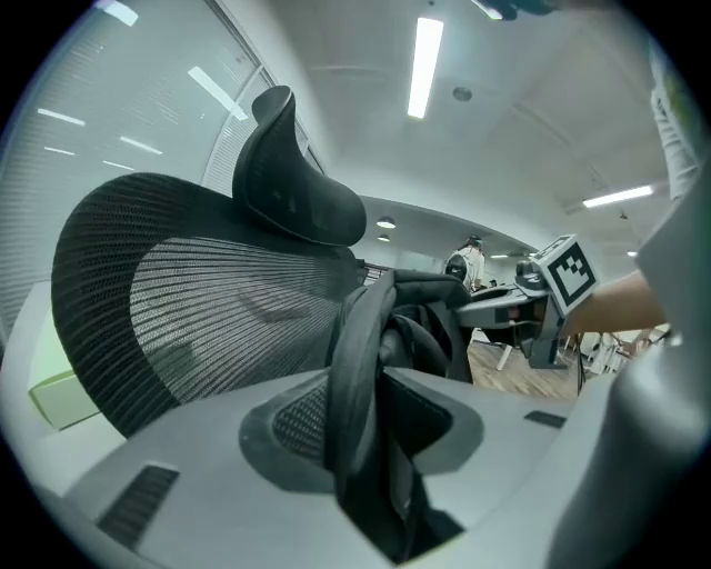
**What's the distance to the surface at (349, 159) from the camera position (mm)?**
The z-distance from the camera to the surface at (349, 159) is 2648 mm.

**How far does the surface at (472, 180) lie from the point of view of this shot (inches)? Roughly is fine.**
Measured from the camera, the surface at (472, 180) is 93 in away.

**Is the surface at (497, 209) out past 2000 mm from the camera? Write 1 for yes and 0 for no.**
1

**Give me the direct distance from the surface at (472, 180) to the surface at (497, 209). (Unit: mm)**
The 3D distance between the surface at (472, 180) and the surface at (497, 209) comes to 695 mm.

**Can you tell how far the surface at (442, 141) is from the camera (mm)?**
The surface at (442, 141) lies at roughly 2261 mm from the camera.

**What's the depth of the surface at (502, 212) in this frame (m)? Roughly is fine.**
The distance between the lens and the surface at (502, 212) is 2.36 m.

